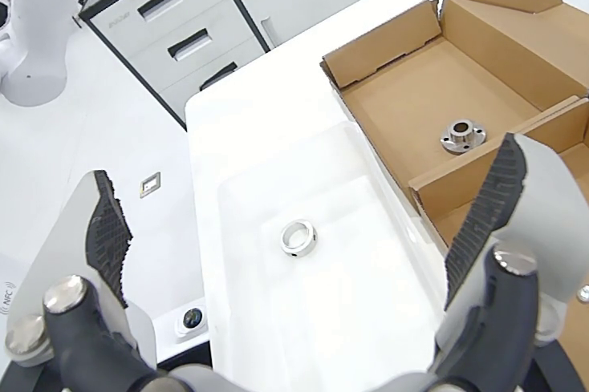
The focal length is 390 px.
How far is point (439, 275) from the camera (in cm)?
40.5
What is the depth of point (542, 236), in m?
0.08
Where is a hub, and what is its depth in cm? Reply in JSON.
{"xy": [458, 135], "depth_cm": 48.9}
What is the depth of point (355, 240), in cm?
47.6
